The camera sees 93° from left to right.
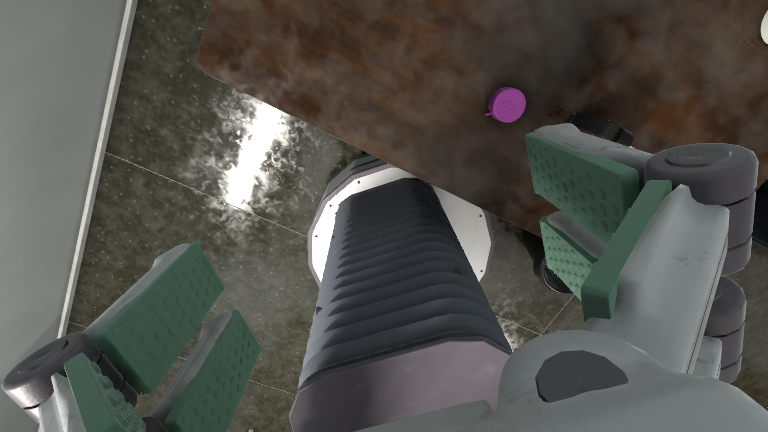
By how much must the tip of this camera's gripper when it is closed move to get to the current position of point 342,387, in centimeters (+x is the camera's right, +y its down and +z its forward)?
(-5.0, 20.2, 32.8)

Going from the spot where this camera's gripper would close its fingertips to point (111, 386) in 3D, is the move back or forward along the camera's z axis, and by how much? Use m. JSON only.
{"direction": "back", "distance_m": 0.051}

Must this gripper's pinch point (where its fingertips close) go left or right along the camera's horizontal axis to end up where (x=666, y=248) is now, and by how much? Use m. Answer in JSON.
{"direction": "right", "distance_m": 0.043}

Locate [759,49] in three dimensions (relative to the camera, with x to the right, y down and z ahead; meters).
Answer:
(0.559, -0.248, 0.542)

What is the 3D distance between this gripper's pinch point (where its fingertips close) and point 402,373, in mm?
371

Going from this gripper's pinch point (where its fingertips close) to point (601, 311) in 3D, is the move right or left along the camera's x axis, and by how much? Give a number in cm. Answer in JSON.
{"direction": "right", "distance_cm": 3.1}

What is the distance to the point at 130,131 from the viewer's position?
1.225 metres

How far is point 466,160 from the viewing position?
0.596 metres

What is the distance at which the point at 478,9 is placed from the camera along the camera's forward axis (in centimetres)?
51.0

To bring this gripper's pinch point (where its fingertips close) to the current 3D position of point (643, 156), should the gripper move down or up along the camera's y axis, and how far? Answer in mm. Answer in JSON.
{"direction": "up", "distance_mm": 26}

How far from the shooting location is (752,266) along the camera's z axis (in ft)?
4.974

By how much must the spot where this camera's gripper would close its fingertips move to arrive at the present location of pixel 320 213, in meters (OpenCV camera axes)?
(-0.187, -0.021, 0.956)

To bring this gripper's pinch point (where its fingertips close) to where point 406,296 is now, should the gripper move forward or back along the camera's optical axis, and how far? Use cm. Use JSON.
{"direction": "forward", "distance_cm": 42.0}

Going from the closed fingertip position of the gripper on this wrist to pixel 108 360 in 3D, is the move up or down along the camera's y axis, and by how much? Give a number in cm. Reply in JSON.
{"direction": "down", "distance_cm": 2.1}

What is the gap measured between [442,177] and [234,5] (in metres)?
0.391

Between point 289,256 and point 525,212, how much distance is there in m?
1.020

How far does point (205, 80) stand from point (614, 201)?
1329 millimetres

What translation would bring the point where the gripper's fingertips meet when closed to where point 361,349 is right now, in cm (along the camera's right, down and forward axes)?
(-2.8, 16.5, 35.8)

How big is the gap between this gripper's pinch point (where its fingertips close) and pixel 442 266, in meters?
0.493

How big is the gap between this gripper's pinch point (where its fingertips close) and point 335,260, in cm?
63.7
